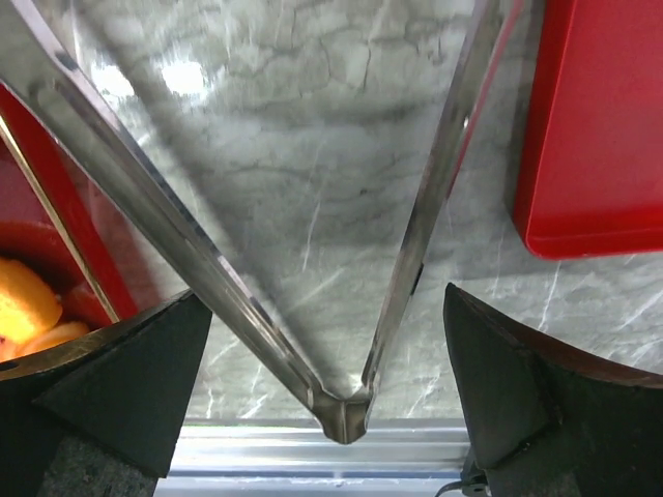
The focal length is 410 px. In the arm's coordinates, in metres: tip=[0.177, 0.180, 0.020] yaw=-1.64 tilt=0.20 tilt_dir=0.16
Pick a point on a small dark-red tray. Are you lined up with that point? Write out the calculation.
Small dark-red tray: at (591, 180)
Where the gripper would land: (326, 274)
Gap right in the picture: about 0.083 m
Gap up in the picture: about 0.046 m
Picture right, in the arm's axes = (cos(yaw), sin(yaw)) = (cos(-1.64), sin(-1.64)) = (-0.069, -0.998)
Picture up, in the arm's axes = (-sin(yaw), cos(yaw)) = (0.998, -0.069)
Move = gap right * picture right + gap up * picture up = 0.083 * (-0.069, -0.998) + 0.046 * (0.998, -0.069) = (0.040, -0.086) m
Goal = tip + move = (0.177, 0.180) + (0.040, -0.086) = (0.217, 0.094) m
Length of the move = sqrt(0.040^2 + (-0.086)^2) = 0.095 m
Lined up (within 0.02 m)? 0.095 >= 0.02, so no
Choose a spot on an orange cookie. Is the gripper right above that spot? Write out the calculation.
Orange cookie: at (31, 310)
Where the gripper would land: (326, 274)
Gap right in the picture: about -0.106 m
Gap up in the picture: about -0.001 m
Picture right, in the arm's axes = (cos(yaw), sin(yaw)) = (cos(-1.64), sin(-1.64)) = (-0.069, -0.998)
Picture up, in the arm's axes = (-sin(yaw), cos(yaw)) = (0.998, -0.069)
Move = gap right * picture right + gap up * picture up = -0.106 * (-0.069, -0.998) + (-0.001) * (0.998, -0.069) = (0.006, 0.106) m
Goal = tip + move = (0.177, 0.180) + (0.006, 0.106) = (0.183, 0.286) m
Length of the move = sqrt(0.006^2 + 0.106^2) = 0.106 m
Lined up (within 0.02 m)? 0.106 >= 0.02, so no
